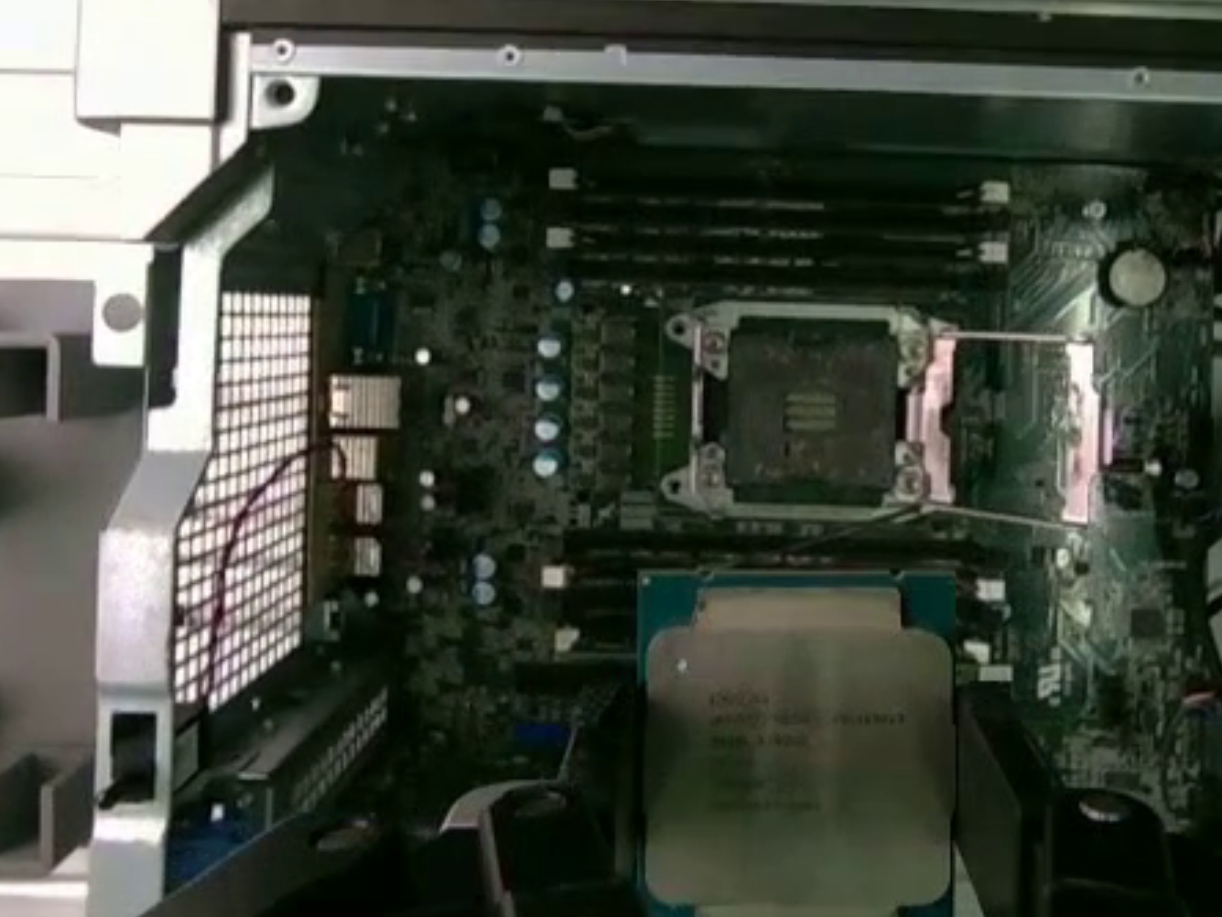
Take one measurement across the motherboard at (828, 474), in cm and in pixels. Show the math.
Actual span ≈ 29.7 cm
Edges: (336, 459), (1198, 487)
Span in pixels = sqrt((1198 - 336)^2 + (487 - 459)^2) = 862 px
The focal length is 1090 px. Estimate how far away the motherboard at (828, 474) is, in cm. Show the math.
Distance = focal length * actual span / span in pixels = 1090 * 29.7 / 862 = 37.6 cm
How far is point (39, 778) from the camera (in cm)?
37.9
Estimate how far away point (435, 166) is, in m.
0.386
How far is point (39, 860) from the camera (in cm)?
35.7
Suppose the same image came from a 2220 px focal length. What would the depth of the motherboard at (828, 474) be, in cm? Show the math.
Distance = focal length * actual span / span in pixels = 2220 * 29.7 / 862 = 76.5 cm
